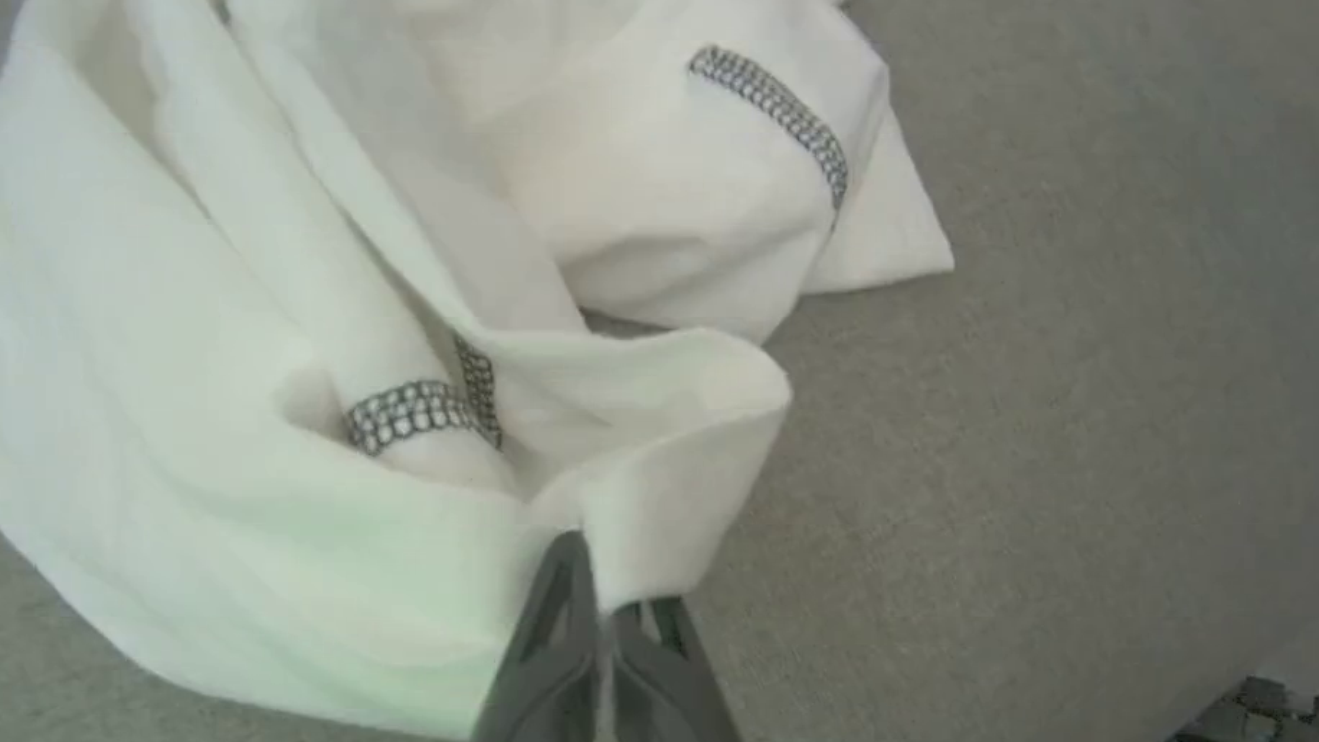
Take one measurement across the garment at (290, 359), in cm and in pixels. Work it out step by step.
True span ≈ 11.7 cm
Edge pixels: (57, 588), (484, 170)
Apparent span = √((484 − 57)² + (588 − 170)²) = 598 px
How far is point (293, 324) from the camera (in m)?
0.115
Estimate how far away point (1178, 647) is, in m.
0.199
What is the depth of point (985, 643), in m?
0.185
